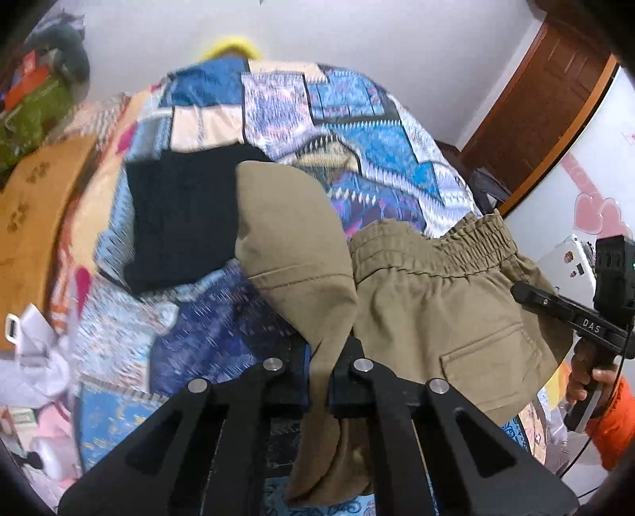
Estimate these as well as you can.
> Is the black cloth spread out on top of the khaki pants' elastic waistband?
No, the black cloth lies to the left of the waistband, on the bedspread.
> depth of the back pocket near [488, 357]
12.9 cm, roughly.
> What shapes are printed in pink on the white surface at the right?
The white surface has pink hearts on it.
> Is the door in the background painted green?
No, it's brown.
